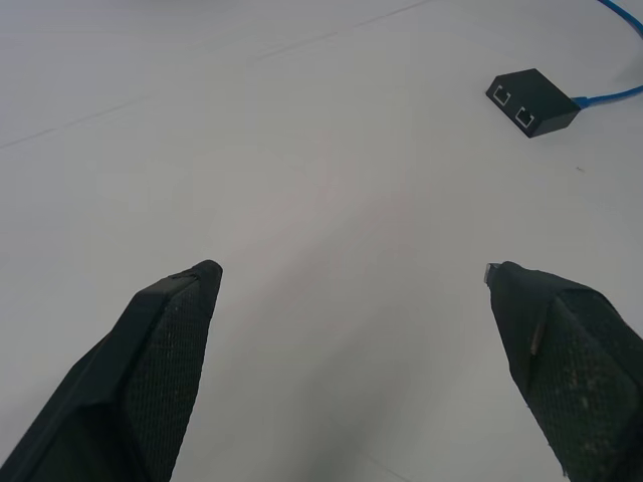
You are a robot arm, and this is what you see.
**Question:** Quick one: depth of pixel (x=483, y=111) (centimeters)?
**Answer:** Close to 32.0 centimeters.

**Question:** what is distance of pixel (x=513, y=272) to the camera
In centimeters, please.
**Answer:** Depth: 8.9 centimeters.

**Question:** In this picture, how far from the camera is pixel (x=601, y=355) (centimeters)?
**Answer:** I'd say 6.2 centimeters.

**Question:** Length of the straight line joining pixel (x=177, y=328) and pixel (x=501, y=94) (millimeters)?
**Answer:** About 332 millimeters, straight-line.

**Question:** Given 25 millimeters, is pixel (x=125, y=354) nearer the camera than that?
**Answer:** No

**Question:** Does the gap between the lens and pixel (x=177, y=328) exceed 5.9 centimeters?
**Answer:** Yes

